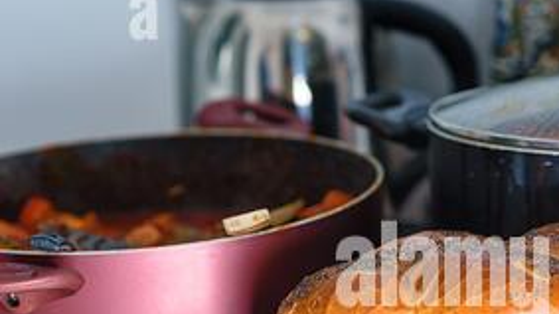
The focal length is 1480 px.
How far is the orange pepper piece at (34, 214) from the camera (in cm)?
119.1
